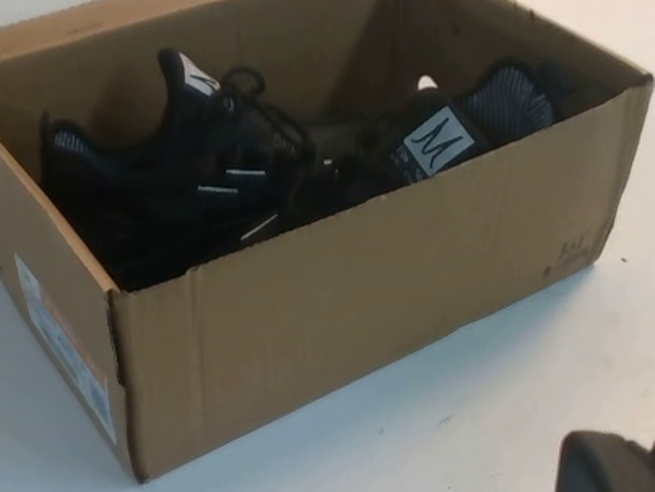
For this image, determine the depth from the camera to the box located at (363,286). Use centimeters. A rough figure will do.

approximately 48 cm

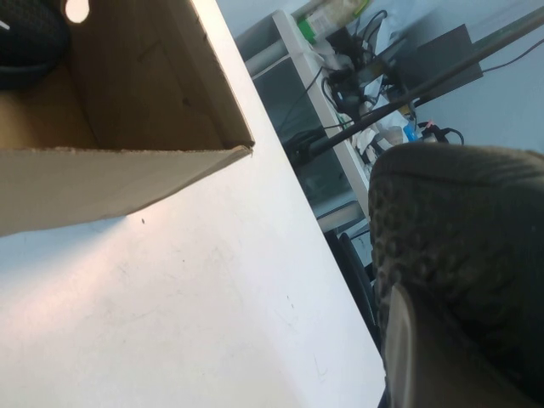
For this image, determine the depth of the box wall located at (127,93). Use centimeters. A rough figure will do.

approximately 40 cm

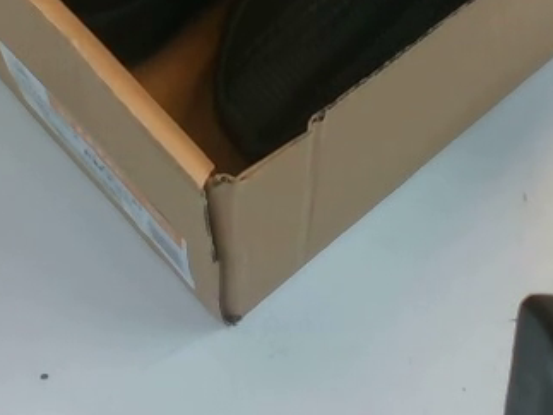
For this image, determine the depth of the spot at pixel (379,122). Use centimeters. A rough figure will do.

approximately 32 cm

